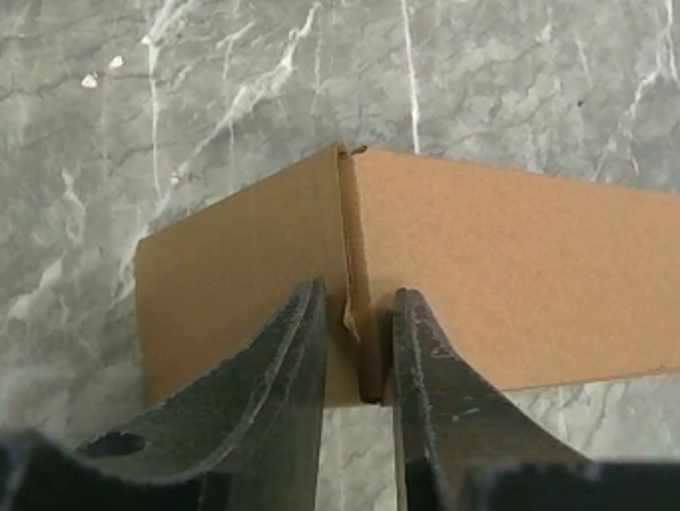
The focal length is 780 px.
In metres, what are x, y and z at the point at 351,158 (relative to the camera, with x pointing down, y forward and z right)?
(-0.019, 0.153, 0.003)

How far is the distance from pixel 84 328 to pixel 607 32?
31.5cm

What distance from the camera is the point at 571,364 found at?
17.7 cm

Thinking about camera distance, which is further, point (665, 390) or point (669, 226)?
point (665, 390)

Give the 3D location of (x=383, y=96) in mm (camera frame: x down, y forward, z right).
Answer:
(-60, 291, 17)

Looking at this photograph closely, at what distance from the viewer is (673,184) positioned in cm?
41.2

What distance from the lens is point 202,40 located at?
0.808ft

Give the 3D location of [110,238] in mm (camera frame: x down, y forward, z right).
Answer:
(-5, 217, -62)

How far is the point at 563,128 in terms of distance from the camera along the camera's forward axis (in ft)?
1.18

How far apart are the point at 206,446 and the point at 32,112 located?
0.16 m

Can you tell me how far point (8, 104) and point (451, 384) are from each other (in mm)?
159

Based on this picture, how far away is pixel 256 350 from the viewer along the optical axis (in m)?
0.11

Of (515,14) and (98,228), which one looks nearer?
(98,228)

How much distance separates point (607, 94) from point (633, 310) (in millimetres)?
223

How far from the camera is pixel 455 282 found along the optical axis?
0.16 m

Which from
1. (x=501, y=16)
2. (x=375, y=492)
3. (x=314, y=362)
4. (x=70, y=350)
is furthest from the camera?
(x=501, y=16)

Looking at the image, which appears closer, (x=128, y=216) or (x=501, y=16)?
(x=128, y=216)

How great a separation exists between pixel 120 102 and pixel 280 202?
85 mm

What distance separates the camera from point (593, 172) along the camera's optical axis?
366mm

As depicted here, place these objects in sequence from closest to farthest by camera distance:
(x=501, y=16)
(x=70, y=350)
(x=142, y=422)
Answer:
1. (x=142, y=422)
2. (x=70, y=350)
3. (x=501, y=16)

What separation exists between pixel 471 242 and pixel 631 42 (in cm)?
30.3

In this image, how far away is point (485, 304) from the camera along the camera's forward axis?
165mm

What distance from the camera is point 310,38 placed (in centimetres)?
27.4
